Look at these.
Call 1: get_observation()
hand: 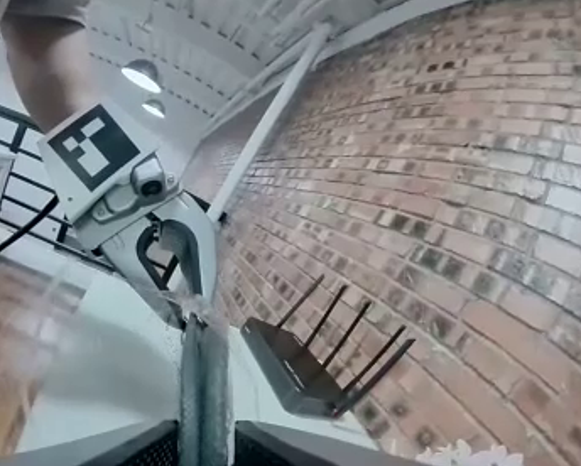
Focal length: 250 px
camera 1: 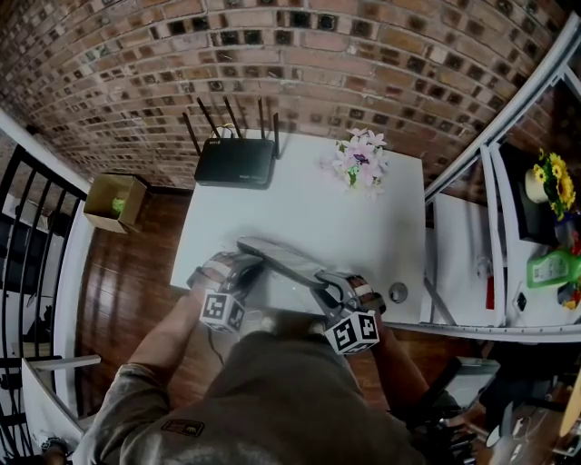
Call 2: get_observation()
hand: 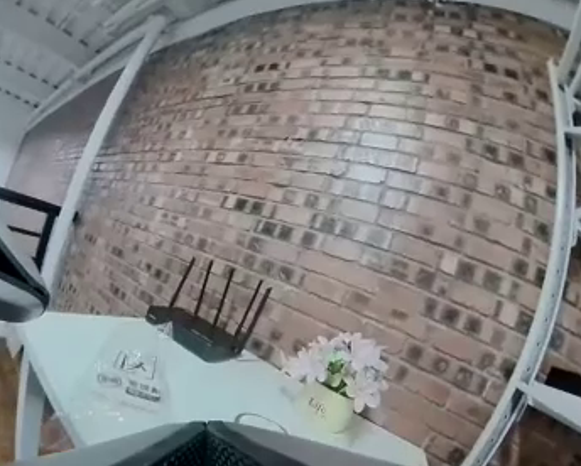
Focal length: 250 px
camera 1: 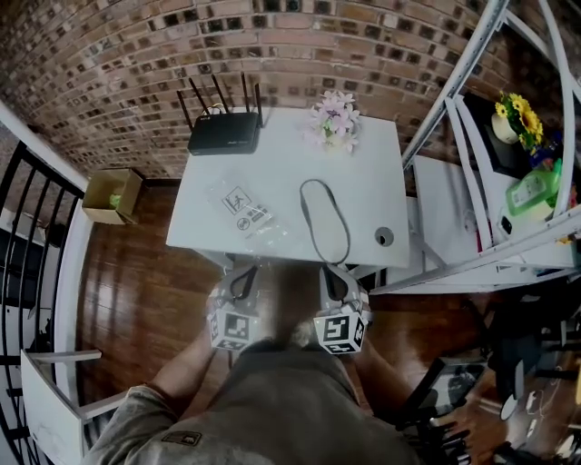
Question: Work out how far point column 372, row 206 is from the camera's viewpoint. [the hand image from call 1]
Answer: Somewhere near 33.1 in.

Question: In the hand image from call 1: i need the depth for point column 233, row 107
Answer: 148.0 in from the camera.

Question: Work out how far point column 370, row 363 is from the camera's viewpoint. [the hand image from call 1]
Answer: Estimated at 19.5 in.

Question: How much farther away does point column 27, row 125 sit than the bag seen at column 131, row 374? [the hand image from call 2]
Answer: by 102.4 in

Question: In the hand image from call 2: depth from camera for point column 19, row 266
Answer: Around 4.6 in.

